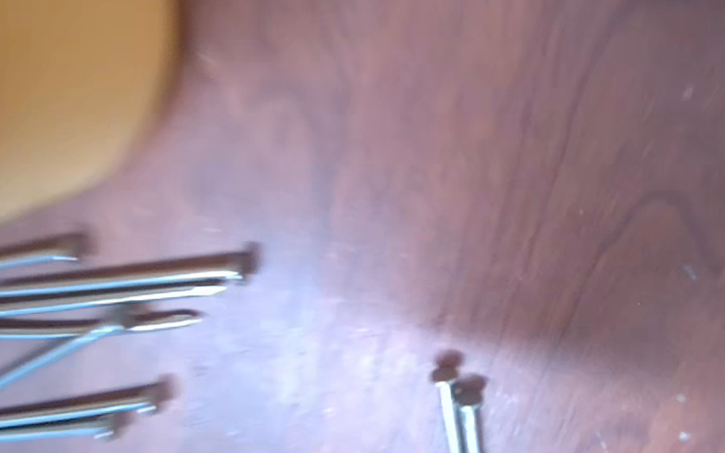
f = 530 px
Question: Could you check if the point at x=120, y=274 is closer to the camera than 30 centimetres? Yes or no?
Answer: yes

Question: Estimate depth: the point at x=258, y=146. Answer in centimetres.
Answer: Around 11.8 centimetres.

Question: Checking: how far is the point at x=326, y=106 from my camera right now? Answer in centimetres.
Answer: Estimated at 11.3 centimetres.

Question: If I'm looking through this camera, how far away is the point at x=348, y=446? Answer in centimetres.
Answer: That's 13.2 centimetres.

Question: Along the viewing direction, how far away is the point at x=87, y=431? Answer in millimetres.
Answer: Roughly 149 millimetres from the viewpoint.

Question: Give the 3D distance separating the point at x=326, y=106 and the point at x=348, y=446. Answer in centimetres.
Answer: They're about 7.5 centimetres apart.

